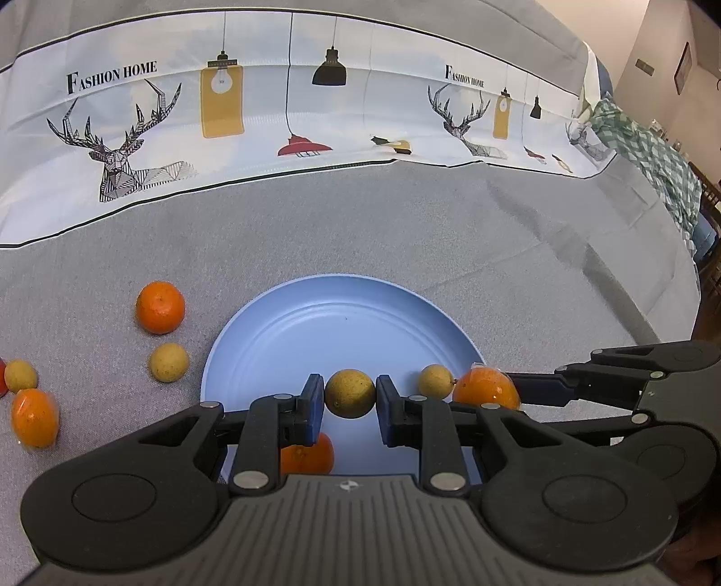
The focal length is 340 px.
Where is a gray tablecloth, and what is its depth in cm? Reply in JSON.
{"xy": [406, 234], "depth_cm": 36.4}
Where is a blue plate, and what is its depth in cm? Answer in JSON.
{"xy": [342, 324], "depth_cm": 26.4}
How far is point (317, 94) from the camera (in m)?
0.455
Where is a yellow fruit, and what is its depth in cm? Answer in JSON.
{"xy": [168, 362], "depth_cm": 19.9}
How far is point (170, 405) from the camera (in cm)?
19.6
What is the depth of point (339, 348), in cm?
25.2
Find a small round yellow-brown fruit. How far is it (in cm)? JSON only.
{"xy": [349, 393], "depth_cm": 14.2}
